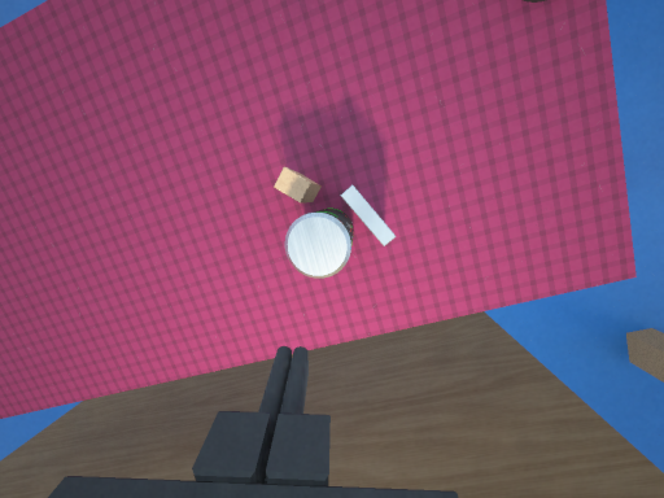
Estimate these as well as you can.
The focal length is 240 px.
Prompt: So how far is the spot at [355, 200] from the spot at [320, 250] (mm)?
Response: 60 millimeters.

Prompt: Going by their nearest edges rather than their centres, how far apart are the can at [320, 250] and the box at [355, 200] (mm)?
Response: 15 millimeters.

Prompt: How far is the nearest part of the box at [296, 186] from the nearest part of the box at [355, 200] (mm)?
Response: 37 millimeters.

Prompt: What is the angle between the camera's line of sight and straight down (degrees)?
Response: 13°.

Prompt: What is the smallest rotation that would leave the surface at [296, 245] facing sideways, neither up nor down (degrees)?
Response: 90°.

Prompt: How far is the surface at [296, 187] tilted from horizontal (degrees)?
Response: 0°.

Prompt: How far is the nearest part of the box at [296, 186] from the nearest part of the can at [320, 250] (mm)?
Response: 16 millimeters.

